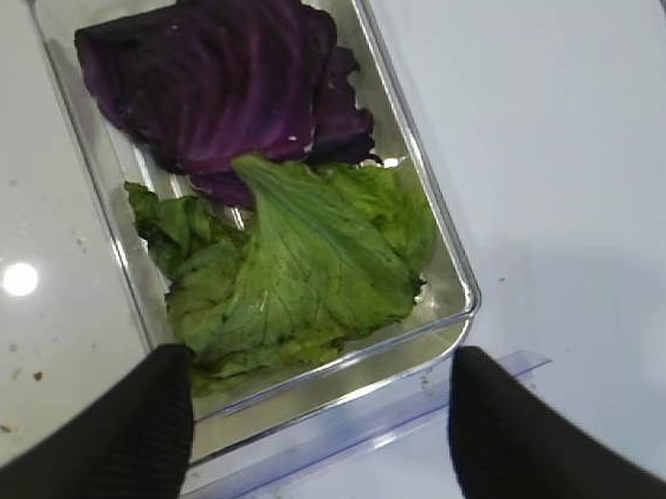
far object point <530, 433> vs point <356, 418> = point <356, 418>
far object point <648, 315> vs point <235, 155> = point <648, 315>
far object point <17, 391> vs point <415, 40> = point <415, 40>
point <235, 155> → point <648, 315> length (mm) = 228
